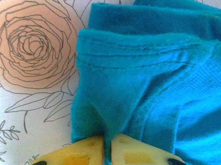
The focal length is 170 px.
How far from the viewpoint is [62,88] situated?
0.257 feet

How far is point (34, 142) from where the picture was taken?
0.270 feet

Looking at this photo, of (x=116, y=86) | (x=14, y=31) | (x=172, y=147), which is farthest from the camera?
(x=172, y=147)

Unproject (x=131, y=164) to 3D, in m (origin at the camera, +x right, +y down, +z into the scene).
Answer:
(0.007, 0.029, 0.061)

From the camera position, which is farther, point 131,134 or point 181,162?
point 131,134

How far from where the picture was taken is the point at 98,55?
7.6 cm

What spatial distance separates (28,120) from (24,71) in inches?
0.94

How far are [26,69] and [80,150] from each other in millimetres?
41

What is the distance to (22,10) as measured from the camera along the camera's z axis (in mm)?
60

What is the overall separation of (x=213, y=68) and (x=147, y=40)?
43mm

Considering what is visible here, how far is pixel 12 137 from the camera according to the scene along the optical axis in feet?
0.250

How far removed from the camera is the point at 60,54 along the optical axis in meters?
0.072

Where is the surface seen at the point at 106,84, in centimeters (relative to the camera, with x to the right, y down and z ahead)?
(-0.2, 0.1, 8.1)

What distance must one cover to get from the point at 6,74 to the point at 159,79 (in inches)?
2.79

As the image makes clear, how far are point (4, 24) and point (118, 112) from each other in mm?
62

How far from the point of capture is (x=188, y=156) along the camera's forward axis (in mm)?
128

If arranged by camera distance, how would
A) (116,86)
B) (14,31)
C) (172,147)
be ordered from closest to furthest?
(14,31)
(116,86)
(172,147)

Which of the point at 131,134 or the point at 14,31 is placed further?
the point at 131,134

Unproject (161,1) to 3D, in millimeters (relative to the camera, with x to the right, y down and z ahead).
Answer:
(25, -40, 82)

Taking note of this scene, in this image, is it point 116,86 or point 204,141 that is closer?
point 116,86

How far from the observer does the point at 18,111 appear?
7.3 centimetres

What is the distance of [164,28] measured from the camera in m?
0.084

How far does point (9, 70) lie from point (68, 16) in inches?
1.27
